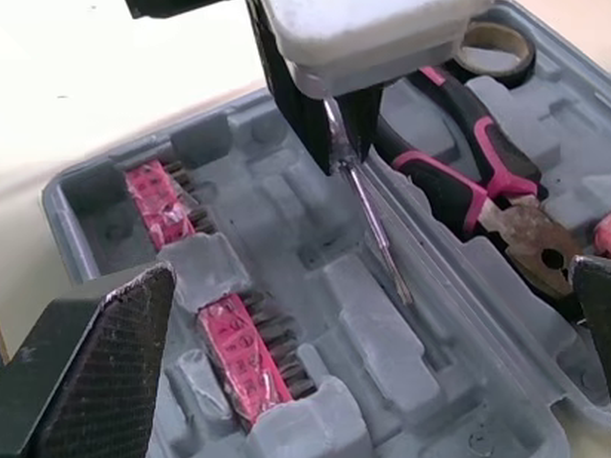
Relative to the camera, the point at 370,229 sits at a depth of 230 millimetres.
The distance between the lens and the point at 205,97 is 302 millimetres.
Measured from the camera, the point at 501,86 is 271 millimetres away.
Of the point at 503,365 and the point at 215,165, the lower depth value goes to the point at 503,365.
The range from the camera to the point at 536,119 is 259 millimetres.
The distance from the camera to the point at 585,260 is 97 millimetres.
